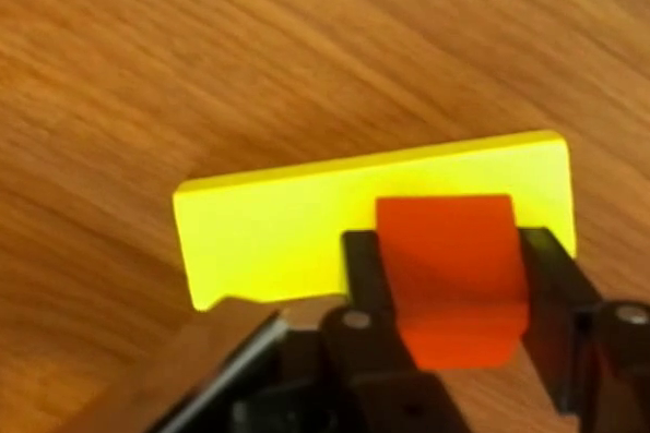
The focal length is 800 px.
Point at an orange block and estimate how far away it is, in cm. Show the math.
Position in the image: (453, 280)
Edge pixels: (442, 196), (469, 366)
Apparent span = √((469 − 442)² + (366 − 196)²) = 172 px
Physical span ≈ 3.6 cm
Depth = focal length × physical span ÷ apparent span = 800 × 3.6 ÷ 172 = 16.7 cm
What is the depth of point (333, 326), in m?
0.13
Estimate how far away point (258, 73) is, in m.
0.20
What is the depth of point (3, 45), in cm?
19.6
